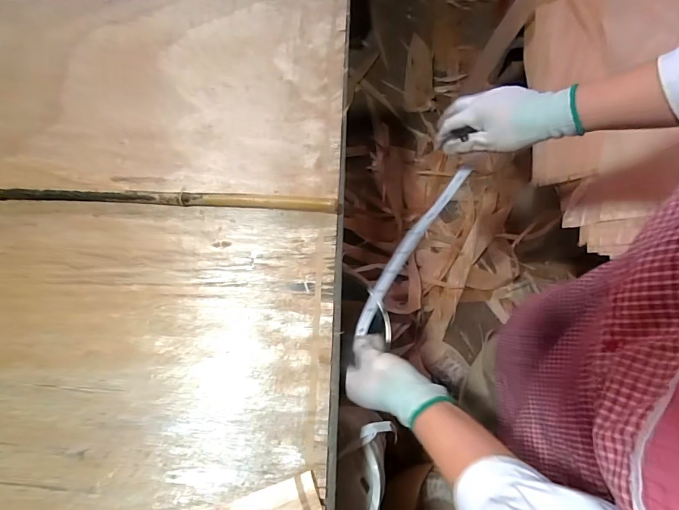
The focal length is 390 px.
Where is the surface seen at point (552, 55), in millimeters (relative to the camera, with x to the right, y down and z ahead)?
(464, -436, 851)

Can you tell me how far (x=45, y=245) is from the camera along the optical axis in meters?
0.502

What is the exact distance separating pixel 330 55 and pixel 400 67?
1.208 meters

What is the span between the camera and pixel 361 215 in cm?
134.0

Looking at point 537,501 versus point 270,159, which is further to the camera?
point 270,159

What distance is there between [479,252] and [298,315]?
3.235 ft

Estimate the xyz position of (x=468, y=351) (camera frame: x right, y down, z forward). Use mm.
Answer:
(406, 305, 1229)

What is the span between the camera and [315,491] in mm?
397

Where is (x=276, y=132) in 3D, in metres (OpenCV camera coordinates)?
(-0.089, -0.173, 0.551)

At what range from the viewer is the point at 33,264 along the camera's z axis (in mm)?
495

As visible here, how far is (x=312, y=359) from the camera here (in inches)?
17.61

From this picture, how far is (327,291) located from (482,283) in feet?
3.121

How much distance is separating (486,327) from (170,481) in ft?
3.509

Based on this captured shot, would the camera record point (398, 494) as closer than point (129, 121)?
No

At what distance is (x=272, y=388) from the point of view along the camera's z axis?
43.5cm

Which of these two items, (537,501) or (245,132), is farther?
(245,132)

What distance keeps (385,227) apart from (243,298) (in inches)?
35.54

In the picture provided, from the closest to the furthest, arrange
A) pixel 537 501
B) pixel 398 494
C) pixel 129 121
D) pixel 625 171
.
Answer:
pixel 537 501
pixel 129 121
pixel 625 171
pixel 398 494

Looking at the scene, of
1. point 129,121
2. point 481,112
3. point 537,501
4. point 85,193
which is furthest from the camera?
point 129,121

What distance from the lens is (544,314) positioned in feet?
1.992

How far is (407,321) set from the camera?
4.007 feet

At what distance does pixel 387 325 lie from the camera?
0.621 m

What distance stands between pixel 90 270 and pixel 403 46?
1612 mm
